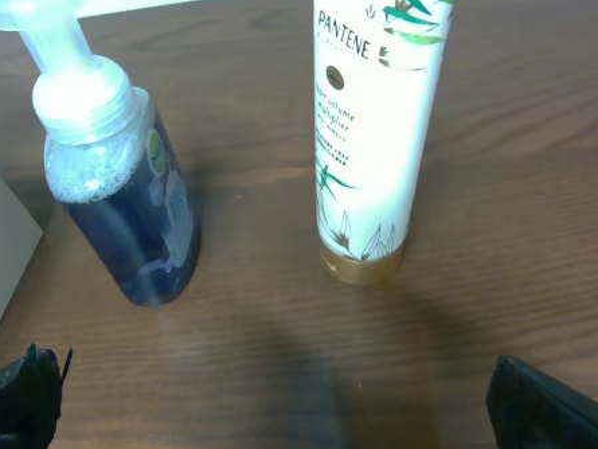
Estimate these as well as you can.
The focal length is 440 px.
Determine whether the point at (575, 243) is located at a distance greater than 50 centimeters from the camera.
No.
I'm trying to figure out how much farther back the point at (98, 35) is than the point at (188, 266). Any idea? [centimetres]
Approximately 24.0 centimeters.
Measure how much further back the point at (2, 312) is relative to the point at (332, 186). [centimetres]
Approximately 5.6 centimeters.
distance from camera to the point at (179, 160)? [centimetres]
Approximately 33.6 centimeters.
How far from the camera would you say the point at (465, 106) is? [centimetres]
Approximately 35.3 centimeters.
